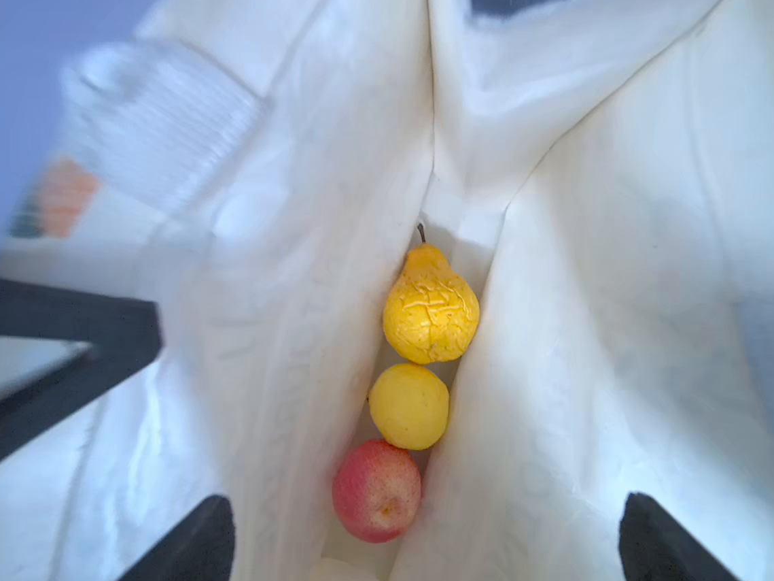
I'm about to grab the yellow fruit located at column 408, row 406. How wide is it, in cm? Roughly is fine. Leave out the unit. 6
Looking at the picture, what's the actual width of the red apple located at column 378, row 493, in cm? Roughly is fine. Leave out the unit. 6
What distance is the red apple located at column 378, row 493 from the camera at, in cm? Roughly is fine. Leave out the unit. 30
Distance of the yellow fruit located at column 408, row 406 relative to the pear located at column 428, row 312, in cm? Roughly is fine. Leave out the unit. 6
